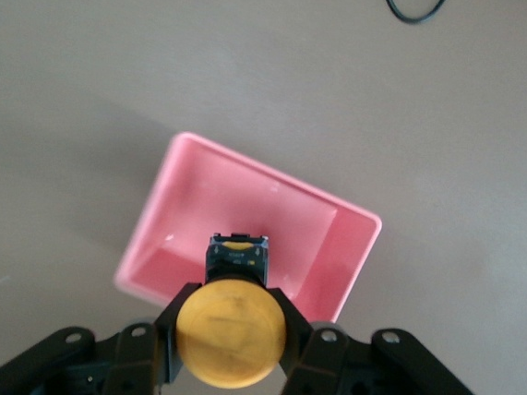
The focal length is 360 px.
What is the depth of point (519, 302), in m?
0.32
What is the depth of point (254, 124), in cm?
28.8
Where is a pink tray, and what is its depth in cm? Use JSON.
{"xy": [211, 189], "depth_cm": 28.8}
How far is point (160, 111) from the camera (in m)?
0.28
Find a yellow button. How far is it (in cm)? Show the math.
Location: (232, 325)
Edge pixels: (176, 334), (285, 334)
Size in pixels = 285 - 176 = 109 px
Real size ≈ 3.8 cm
Distance = focal length × real size / size in pixels = 360 × 3.8 / 109 = 12.6 cm
